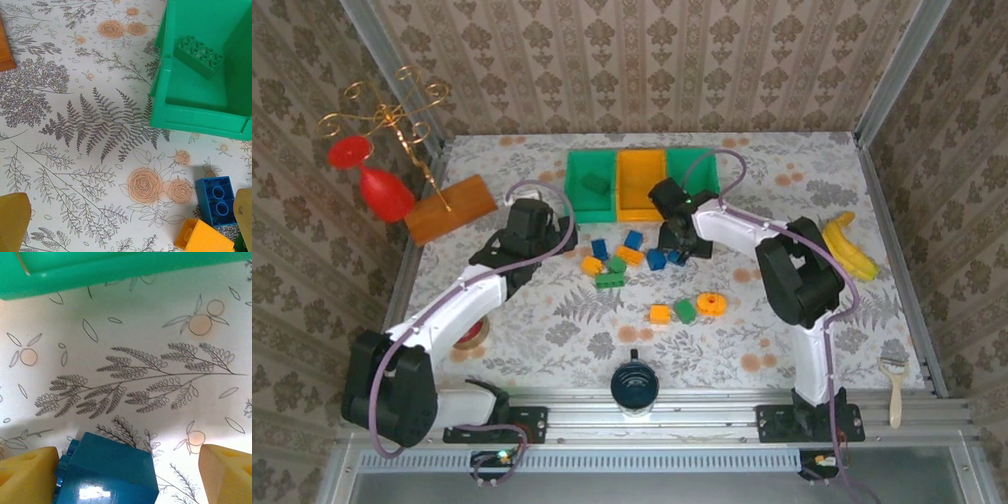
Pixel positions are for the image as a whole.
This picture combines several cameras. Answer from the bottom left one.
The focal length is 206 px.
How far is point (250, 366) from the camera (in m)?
0.11
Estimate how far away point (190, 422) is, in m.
0.11
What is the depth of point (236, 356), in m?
0.10
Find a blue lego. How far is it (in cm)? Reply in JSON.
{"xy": [107, 475], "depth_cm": 8.2}
